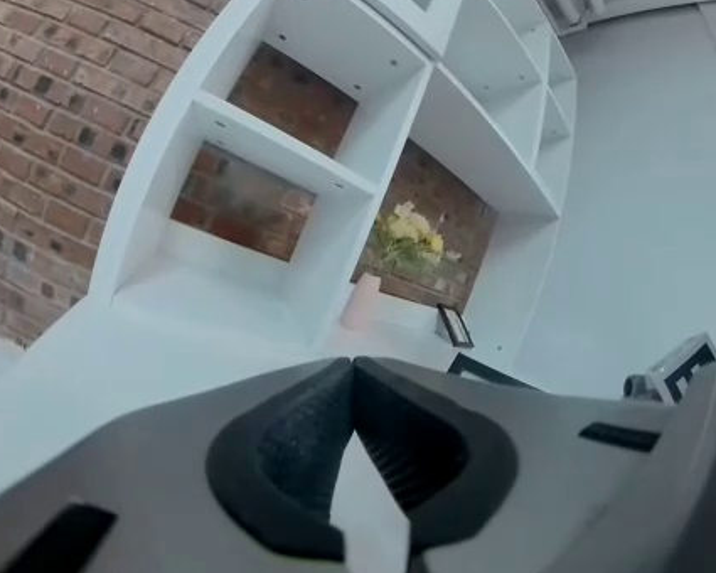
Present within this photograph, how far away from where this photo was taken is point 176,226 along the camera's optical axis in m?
0.401

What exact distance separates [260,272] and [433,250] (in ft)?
1.219

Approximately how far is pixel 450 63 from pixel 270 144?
702mm

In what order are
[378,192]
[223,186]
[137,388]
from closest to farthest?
1. [137,388]
2. [378,192]
3. [223,186]

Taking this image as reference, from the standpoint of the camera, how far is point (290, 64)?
0.438m

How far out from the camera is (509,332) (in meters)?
0.780

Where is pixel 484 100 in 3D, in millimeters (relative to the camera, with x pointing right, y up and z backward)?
(434, 596, -644)

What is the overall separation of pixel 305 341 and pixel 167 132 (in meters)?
0.313

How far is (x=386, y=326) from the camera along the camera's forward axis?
2.261ft

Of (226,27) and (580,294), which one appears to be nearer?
(226,27)

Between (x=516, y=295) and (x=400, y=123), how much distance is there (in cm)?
71.3

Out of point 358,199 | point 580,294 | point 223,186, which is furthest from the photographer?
point 580,294

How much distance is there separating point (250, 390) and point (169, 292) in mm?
310

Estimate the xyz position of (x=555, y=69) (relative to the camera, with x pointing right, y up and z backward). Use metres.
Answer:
(0.804, 0.796, -0.614)

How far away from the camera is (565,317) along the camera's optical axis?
2.177 ft

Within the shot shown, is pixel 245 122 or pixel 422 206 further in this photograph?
pixel 422 206

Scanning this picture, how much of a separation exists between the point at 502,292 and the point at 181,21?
119.9cm

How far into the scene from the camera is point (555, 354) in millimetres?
666

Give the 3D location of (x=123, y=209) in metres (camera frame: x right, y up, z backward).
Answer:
(-0.238, 0.064, -0.192)

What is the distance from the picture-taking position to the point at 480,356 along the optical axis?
31.26 inches

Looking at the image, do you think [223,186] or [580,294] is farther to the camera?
[580,294]

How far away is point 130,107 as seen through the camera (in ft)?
1.057

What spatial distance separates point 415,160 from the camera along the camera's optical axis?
0.707 meters
